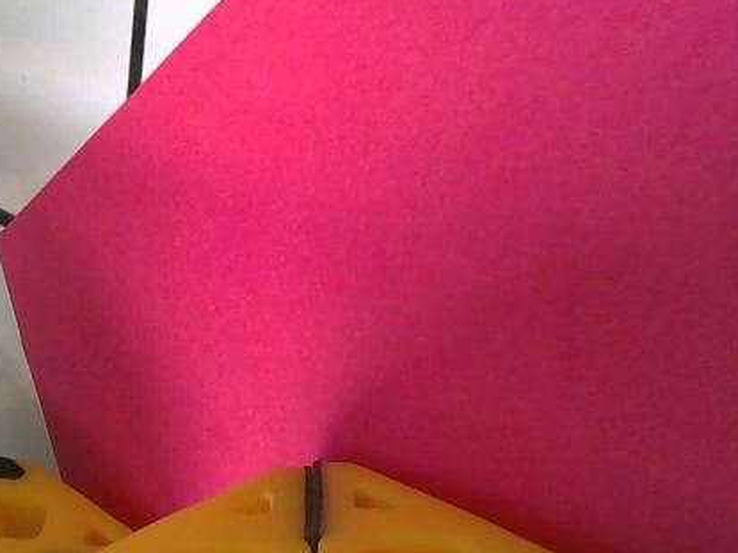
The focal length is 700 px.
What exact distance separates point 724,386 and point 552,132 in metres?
0.03

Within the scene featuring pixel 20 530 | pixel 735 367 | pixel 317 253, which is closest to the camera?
pixel 735 367

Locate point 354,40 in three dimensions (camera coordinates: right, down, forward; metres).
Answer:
(-0.002, -0.029, 0.086)

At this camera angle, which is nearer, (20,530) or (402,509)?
(402,509)

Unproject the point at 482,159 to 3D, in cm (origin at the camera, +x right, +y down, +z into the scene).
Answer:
(1.2, -1.3, 7.7)

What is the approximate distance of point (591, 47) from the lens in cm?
6.9

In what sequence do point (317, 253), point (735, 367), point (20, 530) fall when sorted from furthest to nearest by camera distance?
point (20, 530) → point (317, 253) → point (735, 367)

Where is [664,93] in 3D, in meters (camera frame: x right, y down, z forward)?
(0.027, -0.017, 0.066)

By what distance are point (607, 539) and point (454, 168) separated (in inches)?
1.64

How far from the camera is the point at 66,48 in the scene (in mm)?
126

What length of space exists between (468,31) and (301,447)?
6.0 centimetres

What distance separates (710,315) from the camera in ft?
0.22

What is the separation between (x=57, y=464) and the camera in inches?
5.85

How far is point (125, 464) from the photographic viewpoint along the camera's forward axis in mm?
131

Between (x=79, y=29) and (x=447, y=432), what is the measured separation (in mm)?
97

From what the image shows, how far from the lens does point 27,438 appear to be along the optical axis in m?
0.16

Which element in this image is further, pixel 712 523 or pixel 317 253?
pixel 317 253

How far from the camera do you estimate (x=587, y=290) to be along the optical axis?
0.07 m

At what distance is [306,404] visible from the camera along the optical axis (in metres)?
0.10

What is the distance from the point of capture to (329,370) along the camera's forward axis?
0.310 ft

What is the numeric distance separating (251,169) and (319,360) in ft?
0.09
